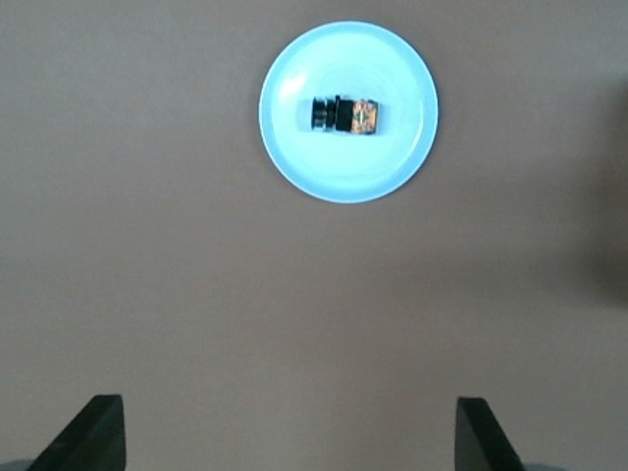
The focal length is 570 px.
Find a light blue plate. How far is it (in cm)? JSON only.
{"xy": [348, 60], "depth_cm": 58.7}
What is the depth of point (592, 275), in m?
0.619
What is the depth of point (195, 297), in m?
0.647
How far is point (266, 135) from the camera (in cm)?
59.5
